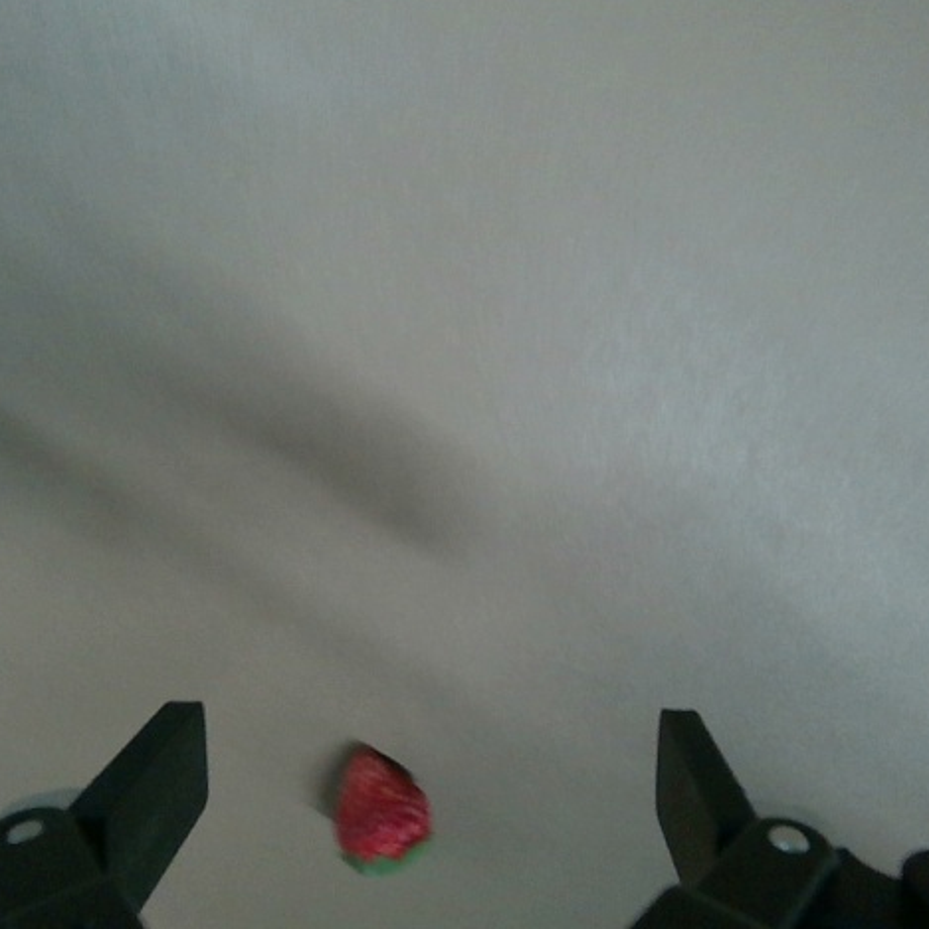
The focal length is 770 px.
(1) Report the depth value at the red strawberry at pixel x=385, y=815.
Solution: approx. 0.241 m
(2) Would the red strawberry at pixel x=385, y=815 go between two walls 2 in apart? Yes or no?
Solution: yes
